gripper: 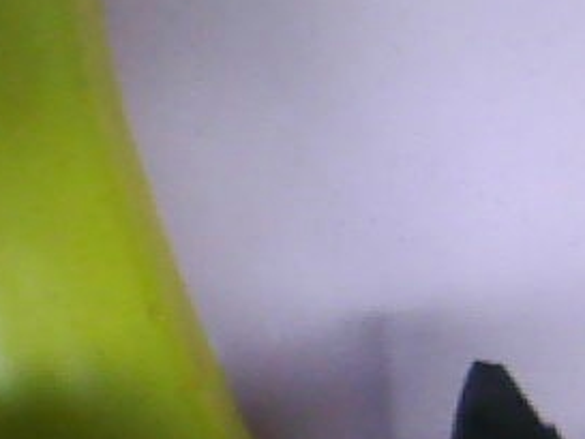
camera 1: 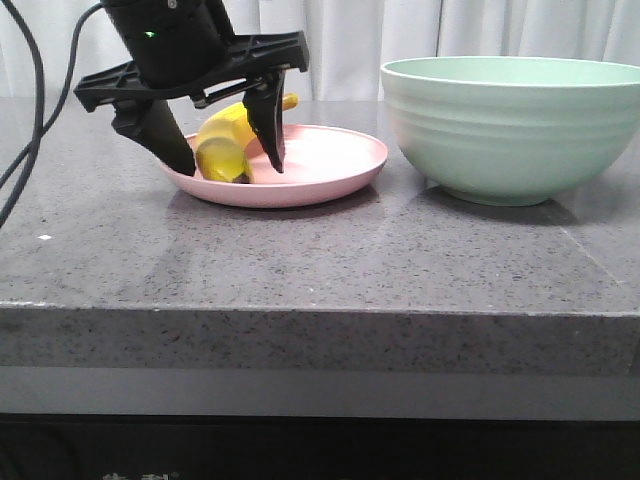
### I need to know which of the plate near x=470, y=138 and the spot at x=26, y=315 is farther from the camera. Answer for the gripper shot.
the plate near x=470, y=138

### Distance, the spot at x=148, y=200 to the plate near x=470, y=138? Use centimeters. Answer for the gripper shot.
6.0 cm

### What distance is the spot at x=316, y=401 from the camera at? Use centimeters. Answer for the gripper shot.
14.9 cm

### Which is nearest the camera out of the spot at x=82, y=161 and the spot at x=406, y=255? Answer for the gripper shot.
the spot at x=82, y=161

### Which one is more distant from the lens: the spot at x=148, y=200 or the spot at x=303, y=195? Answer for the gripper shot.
the spot at x=303, y=195

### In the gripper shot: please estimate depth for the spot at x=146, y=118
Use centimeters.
14.4 cm

